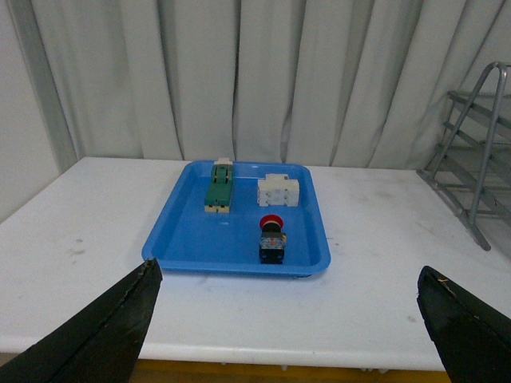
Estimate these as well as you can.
1. If we only count the gripper's forward direction, how far is the blue tray at pixel (190, 239) from the fingertips? (in cm) Roughly is fine.
33 centimeters
2. How far left/right must the TCP travel to sit in line with the blue tray at pixel (190, 239)? (in cm) Roughly is fine.
11 centimeters to the left
